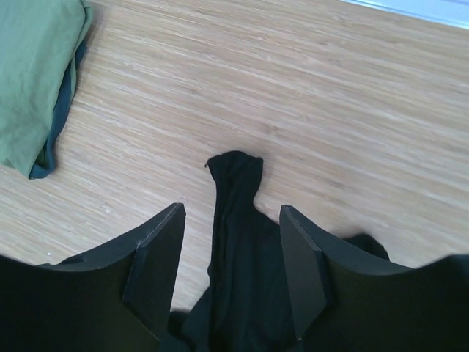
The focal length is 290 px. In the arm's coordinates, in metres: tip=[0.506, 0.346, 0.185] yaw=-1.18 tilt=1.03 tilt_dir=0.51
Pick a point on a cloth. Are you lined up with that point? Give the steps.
Cloth: pixel (42, 32)
Where the gripper would land if lowered straight down: (262, 214)
Offset right in the picture ≈ -0.259 m
Offset up in the picture ≈ 0.213 m
Picture right, in the arm's axes = (cos(yaw), sin(yaw)) = (cos(-1.18), sin(-1.18)) = (0.381, -0.925)
Picture up, in the arm's axes = (-sin(yaw), cos(yaw)) = (0.925, 0.381)
Move = offset right × picture right + offset up × picture up = -0.259 × (0.381, -0.925) + 0.213 × (0.925, 0.381) = (0.098, 0.321) m
New position = tip + move = (0.506, 0.346) + (0.098, 0.321) = (0.604, 0.667) m
Length of the move = √(0.098² + 0.321²) = 0.336 m
Lined up (within 0.02 m)? 0.336 ≥ 0.02, so no
